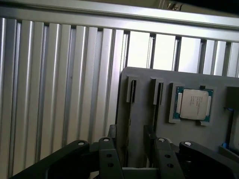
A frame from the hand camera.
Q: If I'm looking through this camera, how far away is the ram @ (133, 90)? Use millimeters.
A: 199 millimeters
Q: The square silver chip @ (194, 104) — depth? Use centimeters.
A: 20.6 centimeters
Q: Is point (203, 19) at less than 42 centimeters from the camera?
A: yes
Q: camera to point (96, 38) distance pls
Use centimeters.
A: 22.2 centimeters
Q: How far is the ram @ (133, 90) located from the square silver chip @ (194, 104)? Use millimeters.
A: 89 millimeters
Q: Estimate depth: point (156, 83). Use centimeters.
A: 19.7 centimeters
